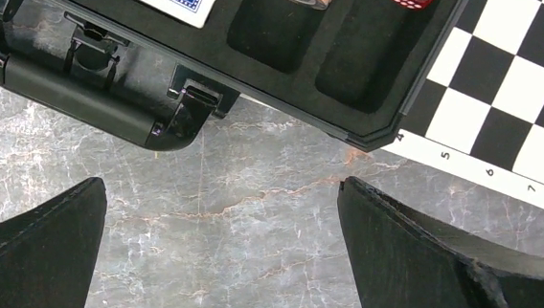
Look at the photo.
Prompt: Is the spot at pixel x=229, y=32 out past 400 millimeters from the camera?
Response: No

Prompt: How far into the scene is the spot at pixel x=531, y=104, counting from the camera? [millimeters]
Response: Roughly 311 millimeters

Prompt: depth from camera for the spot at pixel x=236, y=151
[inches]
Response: Roughly 10.8 inches

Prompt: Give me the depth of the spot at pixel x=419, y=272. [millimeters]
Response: Roughly 93 millimeters

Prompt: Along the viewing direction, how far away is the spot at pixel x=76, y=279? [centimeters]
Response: Roughly 11.5 centimeters

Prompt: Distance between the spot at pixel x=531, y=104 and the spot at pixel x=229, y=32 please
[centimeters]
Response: Roughly 22.8 centimeters

